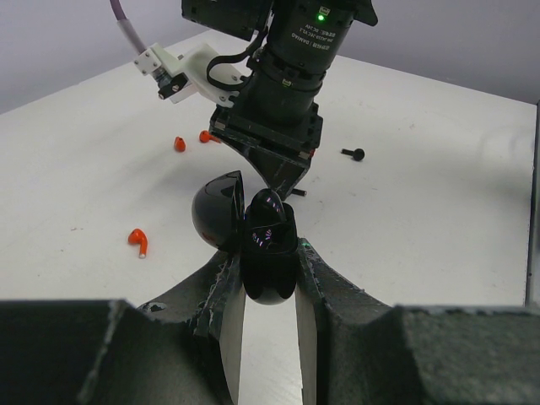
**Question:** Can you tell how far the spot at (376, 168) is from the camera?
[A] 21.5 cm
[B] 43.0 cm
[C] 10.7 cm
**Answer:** B

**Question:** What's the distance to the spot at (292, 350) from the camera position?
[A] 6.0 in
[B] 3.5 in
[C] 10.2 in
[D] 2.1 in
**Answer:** C

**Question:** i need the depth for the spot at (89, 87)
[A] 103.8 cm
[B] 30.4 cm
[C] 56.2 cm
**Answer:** C

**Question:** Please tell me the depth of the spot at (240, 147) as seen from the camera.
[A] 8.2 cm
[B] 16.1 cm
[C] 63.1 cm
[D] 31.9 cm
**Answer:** D

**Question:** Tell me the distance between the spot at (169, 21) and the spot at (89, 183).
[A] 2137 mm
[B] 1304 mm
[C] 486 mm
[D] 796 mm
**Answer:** C

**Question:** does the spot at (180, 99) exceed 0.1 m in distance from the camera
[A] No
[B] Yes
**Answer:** B

